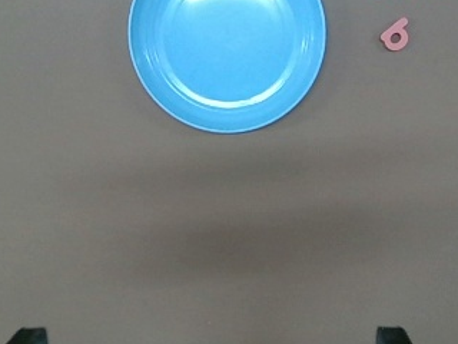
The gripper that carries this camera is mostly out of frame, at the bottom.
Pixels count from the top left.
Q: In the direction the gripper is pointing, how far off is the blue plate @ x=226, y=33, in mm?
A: 420 mm
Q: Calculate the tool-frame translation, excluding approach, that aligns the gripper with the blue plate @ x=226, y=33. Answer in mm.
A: left 14 mm, up 124 mm
